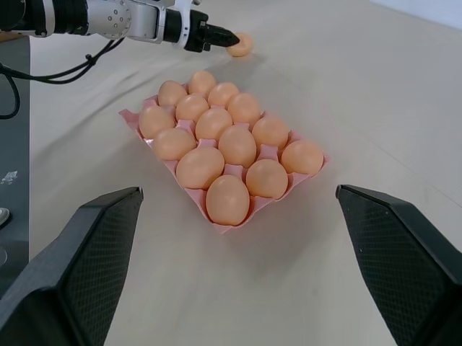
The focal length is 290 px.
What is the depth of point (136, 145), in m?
0.365
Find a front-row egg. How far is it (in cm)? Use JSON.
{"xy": [267, 180], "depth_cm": 26.3}
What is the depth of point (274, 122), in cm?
30.9
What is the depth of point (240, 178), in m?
0.276
